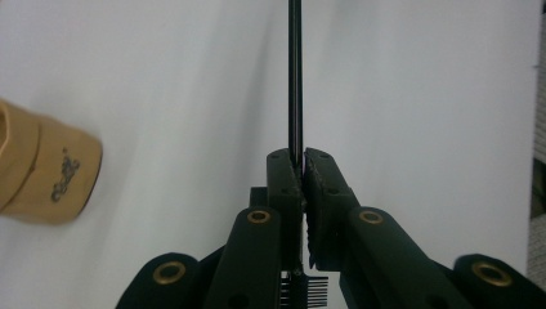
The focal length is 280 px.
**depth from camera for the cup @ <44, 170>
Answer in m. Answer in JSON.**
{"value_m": 0.188}

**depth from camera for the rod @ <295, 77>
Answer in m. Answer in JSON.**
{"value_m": 0.110}

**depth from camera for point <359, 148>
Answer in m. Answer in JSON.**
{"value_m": 0.205}

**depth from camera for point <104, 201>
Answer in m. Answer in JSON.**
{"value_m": 0.231}

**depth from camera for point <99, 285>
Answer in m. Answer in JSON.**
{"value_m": 0.218}

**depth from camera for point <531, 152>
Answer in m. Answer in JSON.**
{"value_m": 0.185}

